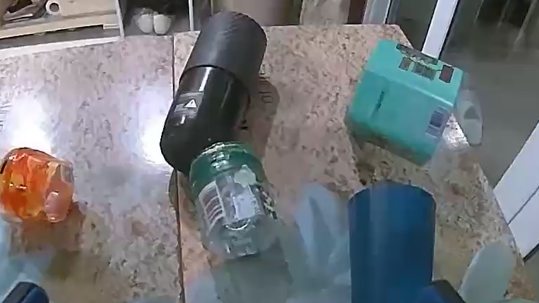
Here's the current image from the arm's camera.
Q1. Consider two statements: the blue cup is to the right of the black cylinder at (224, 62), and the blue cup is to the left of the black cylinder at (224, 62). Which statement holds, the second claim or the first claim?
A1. the first claim

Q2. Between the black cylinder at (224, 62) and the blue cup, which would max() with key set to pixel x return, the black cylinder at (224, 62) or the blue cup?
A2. the blue cup

